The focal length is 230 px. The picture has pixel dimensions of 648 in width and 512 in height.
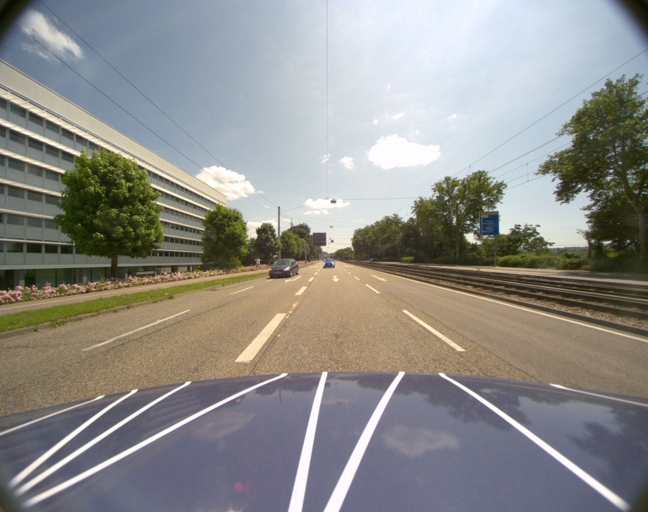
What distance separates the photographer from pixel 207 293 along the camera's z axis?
1201 cm

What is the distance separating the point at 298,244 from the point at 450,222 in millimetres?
35823

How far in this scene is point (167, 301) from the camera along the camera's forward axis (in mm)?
9509

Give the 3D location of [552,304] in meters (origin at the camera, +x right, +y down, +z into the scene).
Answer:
(7.12, 1.44, 7.11)

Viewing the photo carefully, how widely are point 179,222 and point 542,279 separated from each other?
67.4m

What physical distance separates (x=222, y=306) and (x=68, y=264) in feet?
139

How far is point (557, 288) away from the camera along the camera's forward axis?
1113 cm

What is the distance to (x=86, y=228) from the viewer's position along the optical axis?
12867 millimetres

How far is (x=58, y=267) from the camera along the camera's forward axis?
106 feet

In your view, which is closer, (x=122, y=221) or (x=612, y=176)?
(x=122, y=221)

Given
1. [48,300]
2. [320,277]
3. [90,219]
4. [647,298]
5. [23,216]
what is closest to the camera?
[647,298]

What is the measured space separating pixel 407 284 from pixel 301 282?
6.64 m

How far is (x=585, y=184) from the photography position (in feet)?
66.2

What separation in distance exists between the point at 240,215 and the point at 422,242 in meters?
45.3

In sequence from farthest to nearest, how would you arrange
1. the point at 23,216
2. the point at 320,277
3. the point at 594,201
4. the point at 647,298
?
the point at 23,216 > the point at 594,201 > the point at 320,277 > the point at 647,298

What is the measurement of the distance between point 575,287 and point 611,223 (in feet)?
73.2

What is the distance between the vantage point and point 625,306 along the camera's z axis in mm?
6522

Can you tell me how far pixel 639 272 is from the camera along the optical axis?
17556 mm

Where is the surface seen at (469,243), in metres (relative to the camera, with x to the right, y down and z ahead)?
(32.30, -3.28, 51.13)

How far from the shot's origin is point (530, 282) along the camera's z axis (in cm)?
1302

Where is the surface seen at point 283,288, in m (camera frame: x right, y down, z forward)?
(-2.32, 1.66, 12.52)

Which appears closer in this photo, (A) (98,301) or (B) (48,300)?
(A) (98,301)
